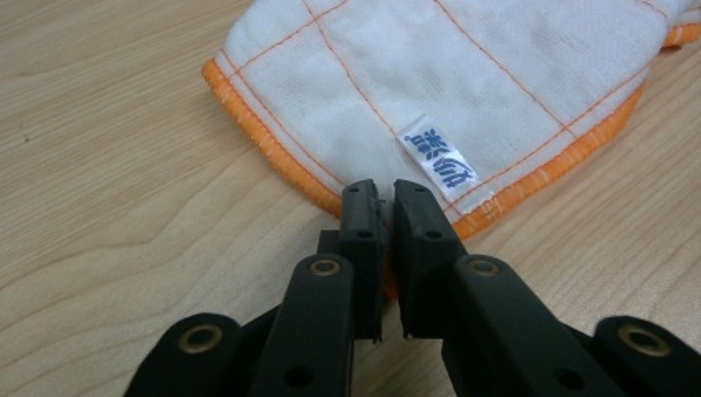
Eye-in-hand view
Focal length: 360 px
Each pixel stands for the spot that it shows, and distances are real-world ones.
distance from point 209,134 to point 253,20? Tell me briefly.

My estimate is 4.5 cm.

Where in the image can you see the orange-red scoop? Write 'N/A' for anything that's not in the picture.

N/A

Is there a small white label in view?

yes

